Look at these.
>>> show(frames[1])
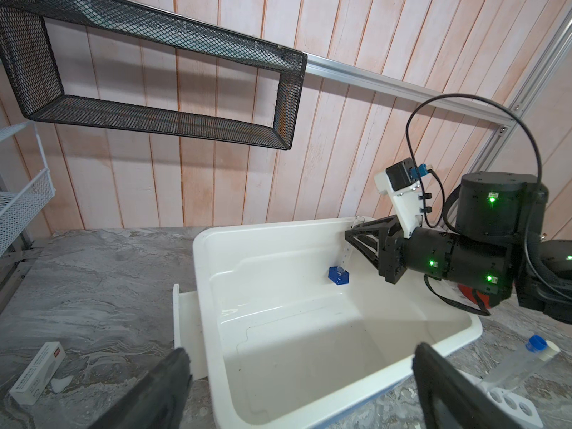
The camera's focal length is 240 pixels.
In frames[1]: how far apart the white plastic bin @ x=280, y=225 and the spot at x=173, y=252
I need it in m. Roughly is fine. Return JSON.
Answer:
{"estimate_m": 0.28}
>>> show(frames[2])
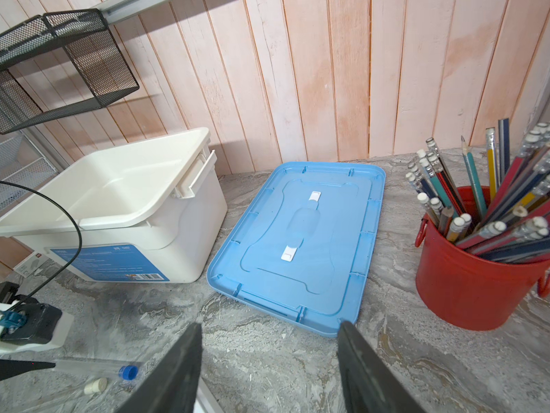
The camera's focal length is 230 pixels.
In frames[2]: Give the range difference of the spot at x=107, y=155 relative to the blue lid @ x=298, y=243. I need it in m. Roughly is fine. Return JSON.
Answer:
{"estimate_m": 0.10}
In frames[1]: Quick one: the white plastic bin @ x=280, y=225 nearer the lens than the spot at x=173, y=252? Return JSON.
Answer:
{"estimate": true}
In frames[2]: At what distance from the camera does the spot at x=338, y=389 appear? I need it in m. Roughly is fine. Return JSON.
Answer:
{"estimate_m": 0.25}
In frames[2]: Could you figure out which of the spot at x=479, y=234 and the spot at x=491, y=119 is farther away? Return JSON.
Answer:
{"estimate": "spot at x=491, y=119"}
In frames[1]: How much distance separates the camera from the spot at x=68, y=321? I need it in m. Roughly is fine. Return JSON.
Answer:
{"estimate_m": 0.38}
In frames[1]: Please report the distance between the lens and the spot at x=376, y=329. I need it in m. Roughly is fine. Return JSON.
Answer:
{"estimate_m": 0.44}
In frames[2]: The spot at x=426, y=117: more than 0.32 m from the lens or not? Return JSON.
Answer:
{"estimate": true}
